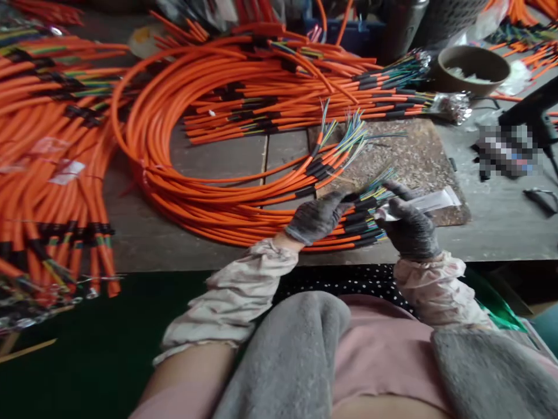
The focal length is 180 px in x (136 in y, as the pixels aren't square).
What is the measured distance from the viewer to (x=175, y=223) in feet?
1.652

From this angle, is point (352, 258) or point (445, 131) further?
point (445, 131)

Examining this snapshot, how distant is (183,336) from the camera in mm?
269

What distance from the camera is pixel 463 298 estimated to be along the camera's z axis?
218 mm

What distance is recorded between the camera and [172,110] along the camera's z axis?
0.538m

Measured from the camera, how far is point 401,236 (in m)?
0.234

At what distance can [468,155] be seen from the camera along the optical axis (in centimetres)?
39.6

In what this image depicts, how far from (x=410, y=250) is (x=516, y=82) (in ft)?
2.897

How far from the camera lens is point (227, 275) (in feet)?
0.989

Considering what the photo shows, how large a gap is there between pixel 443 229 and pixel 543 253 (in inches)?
10.49

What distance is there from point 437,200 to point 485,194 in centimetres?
37.3

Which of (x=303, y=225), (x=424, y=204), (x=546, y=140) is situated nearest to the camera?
(x=424, y=204)

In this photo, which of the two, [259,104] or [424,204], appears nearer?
[424,204]

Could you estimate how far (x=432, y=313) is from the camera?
242 mm

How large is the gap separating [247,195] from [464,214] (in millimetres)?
530

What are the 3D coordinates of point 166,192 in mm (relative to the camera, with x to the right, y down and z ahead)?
(-244, -49, 508)

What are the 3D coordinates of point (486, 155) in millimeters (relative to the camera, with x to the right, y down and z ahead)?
(586, -206, 381)

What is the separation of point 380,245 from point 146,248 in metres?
0.521

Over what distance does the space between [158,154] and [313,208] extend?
0.457 m

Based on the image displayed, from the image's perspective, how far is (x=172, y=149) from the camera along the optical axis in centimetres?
59.2

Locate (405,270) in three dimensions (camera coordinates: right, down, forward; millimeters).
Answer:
(206, 135, 255)

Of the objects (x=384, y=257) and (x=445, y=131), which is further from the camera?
(x=445, y=131)

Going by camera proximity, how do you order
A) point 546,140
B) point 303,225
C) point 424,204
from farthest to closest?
point 546,140, point 303,225, point 424,204
